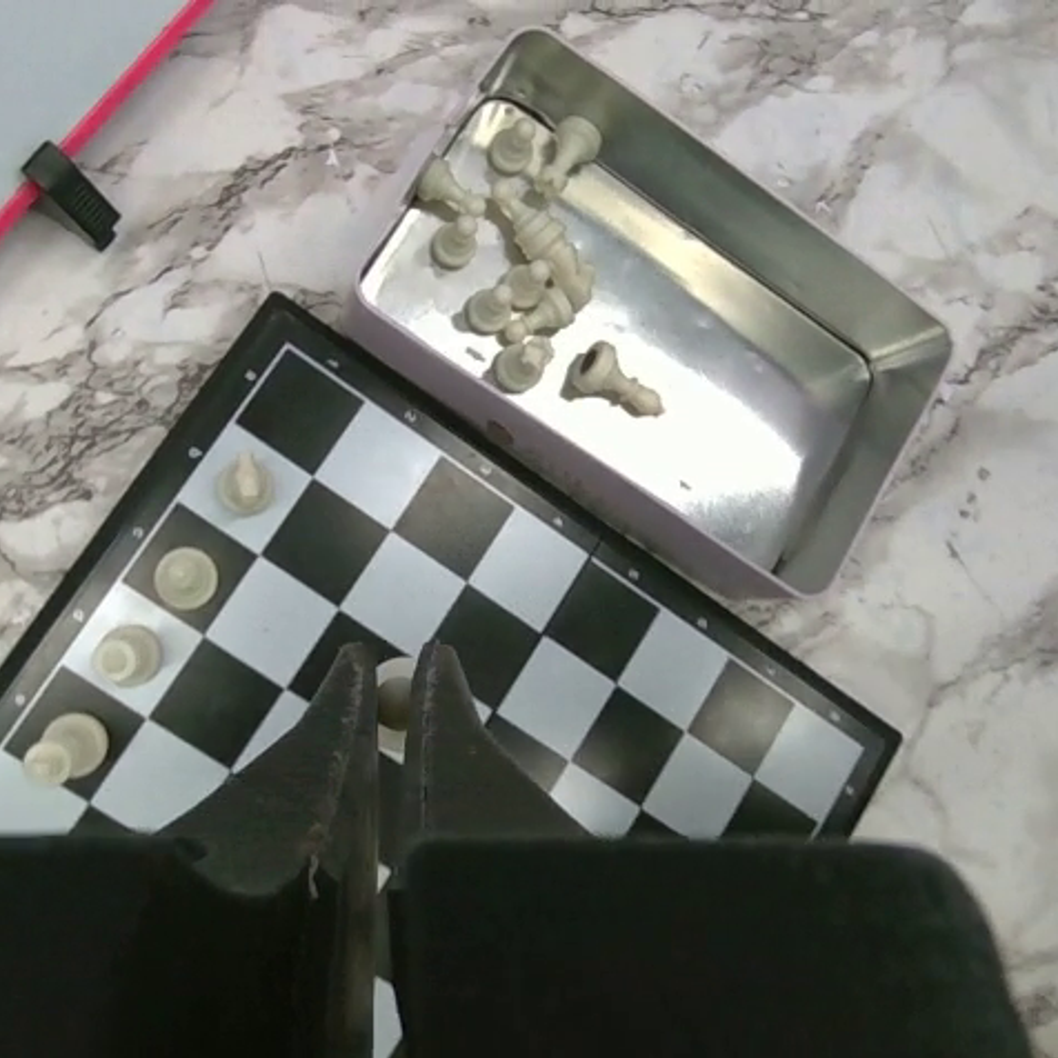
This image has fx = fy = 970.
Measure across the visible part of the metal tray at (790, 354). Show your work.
True size ~ 12.5 cm
Opposite edges: (546, 474), (756, 184)
Apparent size = sqrt((756 - 546)**2 + (474 - 184)**2) = 358 px
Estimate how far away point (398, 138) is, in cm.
35.3
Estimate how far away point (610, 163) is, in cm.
36.1
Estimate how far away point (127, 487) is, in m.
0.327
